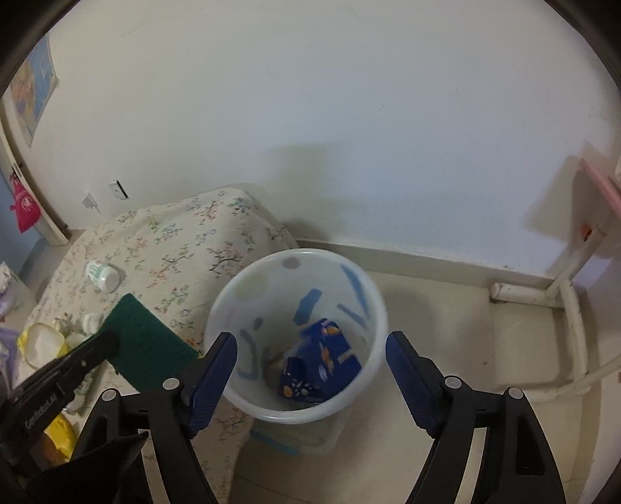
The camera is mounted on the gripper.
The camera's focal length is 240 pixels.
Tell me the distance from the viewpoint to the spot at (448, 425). ~5.1 cm
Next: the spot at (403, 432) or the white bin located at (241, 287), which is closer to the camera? The white bin located at (241, 287)
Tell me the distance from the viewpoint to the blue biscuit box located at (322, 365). ~29.5 cm
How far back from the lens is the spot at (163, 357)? ~14.5 cm
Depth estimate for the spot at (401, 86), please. ~25.5 cm
